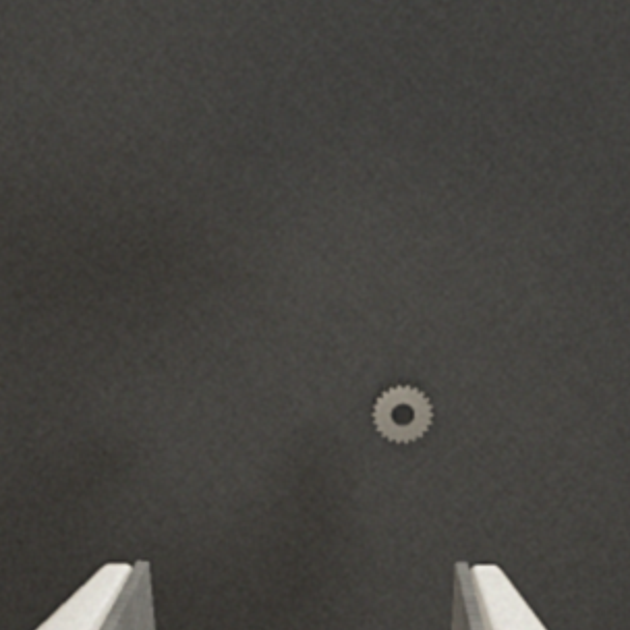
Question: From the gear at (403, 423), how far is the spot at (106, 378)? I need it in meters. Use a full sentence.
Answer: The vector from the gear at (403, 423) to the spot at (106, 378) has a length of 0.168 meters.

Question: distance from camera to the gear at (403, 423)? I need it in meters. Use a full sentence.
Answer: The range from the camera to the gear at (403, 423) is 0.422 meters.

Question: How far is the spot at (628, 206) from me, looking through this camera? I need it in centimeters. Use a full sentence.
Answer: The distance from the camera to the spot at (628, 206) is 40.6 centimeters.

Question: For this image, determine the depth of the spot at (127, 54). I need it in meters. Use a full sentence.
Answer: In camera coordinates, the spot at (127, 54) has a depth of 0.409 meters.

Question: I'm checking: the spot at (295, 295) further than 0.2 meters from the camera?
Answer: yep

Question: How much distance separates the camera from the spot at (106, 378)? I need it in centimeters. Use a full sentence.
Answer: Seen from the camera, the spot at (106, 378) lies at a depth of 44.0 centimeters.

